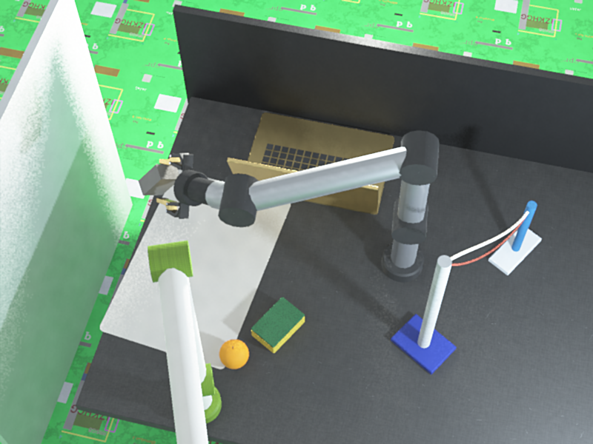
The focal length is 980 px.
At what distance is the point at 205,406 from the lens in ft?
6.577

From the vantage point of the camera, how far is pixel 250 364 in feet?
6.905

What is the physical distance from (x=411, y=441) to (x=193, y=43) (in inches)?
40.60

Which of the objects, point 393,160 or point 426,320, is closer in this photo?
point 393,160

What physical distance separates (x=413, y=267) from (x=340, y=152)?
0.363 m

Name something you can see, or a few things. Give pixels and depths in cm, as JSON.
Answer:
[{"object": "block", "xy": [158, 180], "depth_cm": 201.3}]

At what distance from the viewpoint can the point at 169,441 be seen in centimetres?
268.9

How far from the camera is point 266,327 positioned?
2110mm

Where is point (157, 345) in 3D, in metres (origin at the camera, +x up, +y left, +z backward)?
(-0.270, 0.302, -2.127)

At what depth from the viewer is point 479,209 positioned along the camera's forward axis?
2300mm

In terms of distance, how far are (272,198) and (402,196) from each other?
0.279 metres

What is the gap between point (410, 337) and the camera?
2.118 m

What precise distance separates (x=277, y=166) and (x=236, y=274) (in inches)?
11.80

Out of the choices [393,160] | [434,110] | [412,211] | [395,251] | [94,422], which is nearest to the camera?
[393,160]

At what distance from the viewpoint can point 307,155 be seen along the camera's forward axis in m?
2.365

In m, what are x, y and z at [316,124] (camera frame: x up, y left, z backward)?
(0.240, -0.050, -2.412)

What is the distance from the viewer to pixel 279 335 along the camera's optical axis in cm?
210.0

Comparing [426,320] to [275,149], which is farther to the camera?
[275,149]
